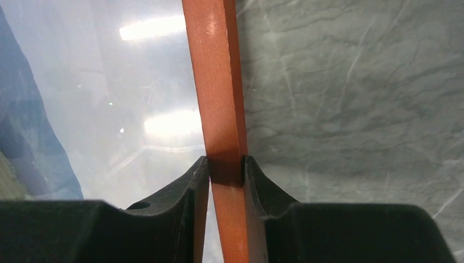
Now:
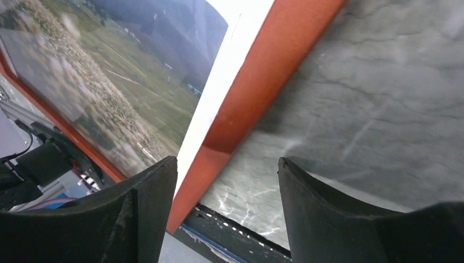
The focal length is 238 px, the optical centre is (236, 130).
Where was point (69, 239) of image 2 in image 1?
on the gripper
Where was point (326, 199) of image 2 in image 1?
on the gripper
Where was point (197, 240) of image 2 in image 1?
out of view
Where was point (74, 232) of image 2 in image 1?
on the gripper
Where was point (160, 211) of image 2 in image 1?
on the gripper
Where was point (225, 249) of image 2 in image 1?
out of view
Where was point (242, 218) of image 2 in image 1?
out of view
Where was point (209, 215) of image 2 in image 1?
out of view
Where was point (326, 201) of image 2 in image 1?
on the gripper
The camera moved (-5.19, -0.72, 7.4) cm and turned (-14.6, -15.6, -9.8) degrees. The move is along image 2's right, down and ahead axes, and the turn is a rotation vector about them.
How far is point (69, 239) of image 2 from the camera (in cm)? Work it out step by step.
Match in image 1: it moves with the camera, so can't triangulate
Depth by eye ≈ 5.4 cm
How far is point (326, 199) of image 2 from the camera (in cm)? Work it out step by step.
Match in image 1: it moves with the camera, so can't triangulate
Depth by eye ≈ 7.9 cm
